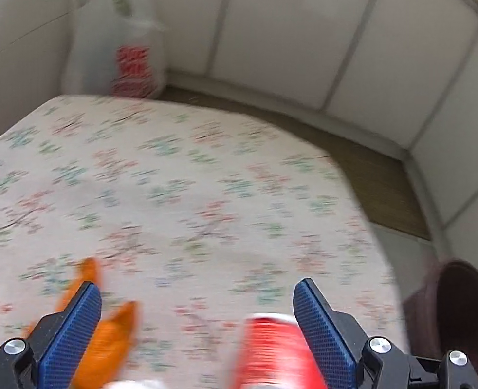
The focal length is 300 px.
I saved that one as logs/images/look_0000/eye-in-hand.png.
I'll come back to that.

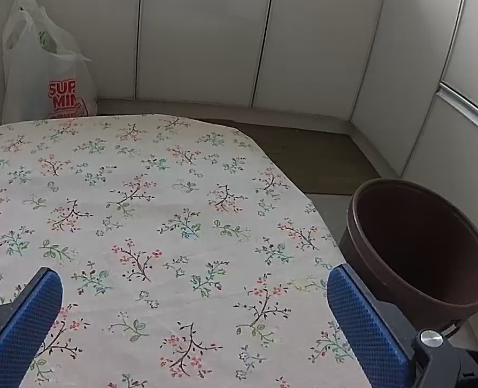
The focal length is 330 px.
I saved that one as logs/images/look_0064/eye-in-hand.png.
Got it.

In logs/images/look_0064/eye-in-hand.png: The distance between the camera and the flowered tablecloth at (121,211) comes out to 0.377 meters.
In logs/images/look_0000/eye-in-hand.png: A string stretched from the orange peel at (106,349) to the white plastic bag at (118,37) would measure 0.698 meters.
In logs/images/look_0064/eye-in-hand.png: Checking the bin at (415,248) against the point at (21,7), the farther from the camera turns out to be the point at (21,7).
